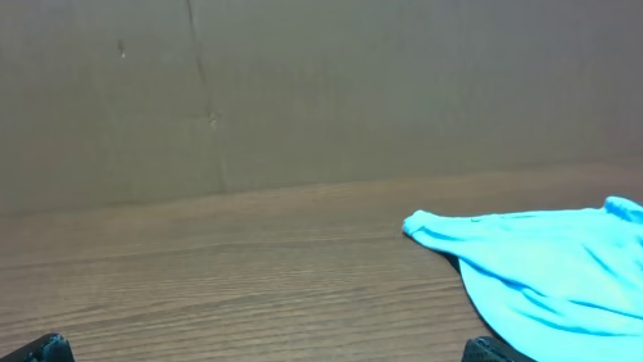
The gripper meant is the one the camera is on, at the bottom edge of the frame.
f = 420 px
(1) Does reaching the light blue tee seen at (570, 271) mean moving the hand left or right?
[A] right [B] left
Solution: [A]
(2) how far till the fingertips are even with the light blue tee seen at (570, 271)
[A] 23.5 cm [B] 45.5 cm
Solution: [A]
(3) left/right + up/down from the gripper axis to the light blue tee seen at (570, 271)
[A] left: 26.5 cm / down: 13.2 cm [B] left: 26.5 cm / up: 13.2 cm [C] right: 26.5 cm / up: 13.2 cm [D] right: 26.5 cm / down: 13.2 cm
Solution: [D]
